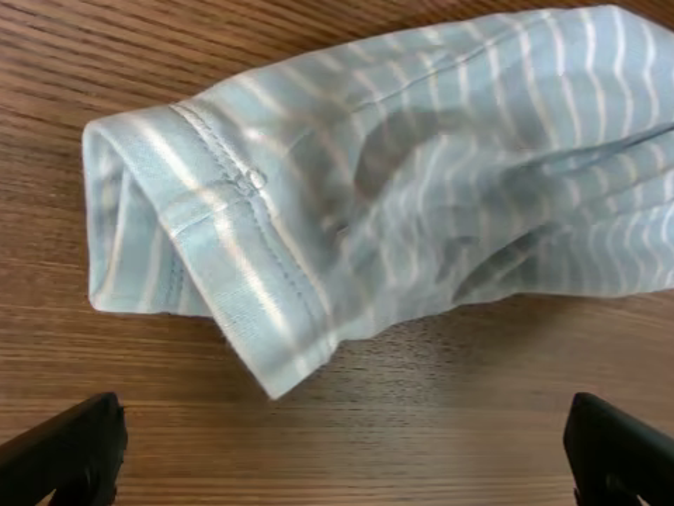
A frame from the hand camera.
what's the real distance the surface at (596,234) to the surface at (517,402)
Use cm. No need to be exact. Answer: Looks like 10 centimetres.
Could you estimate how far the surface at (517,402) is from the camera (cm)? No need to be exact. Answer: Somewhere near 22 centimetres.
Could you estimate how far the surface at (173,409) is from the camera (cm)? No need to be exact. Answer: 16 centimetres or so.
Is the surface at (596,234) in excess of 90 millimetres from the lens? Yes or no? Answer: yes
